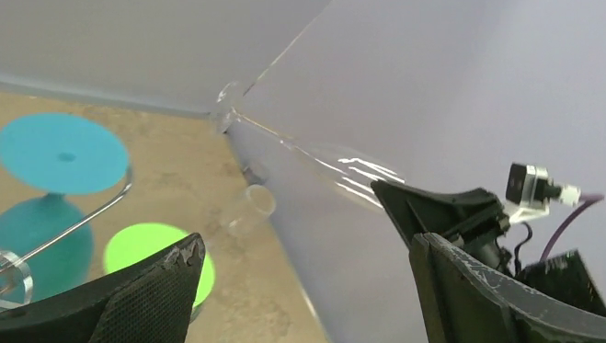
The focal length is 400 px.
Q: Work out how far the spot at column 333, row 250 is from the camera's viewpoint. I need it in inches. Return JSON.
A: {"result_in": 35.3}
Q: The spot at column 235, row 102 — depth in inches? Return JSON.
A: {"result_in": 41.9}
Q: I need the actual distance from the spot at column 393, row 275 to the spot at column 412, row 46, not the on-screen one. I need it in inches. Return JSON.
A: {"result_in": 18.5}
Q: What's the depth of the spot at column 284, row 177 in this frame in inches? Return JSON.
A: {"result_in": 38.7}
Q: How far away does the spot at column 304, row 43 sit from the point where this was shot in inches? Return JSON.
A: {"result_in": 37.2}
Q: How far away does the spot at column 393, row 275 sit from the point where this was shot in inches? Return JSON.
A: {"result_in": 31.8}
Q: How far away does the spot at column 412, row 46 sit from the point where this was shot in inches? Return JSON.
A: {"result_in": 30.7}
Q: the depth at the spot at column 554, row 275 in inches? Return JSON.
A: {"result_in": 13.8}
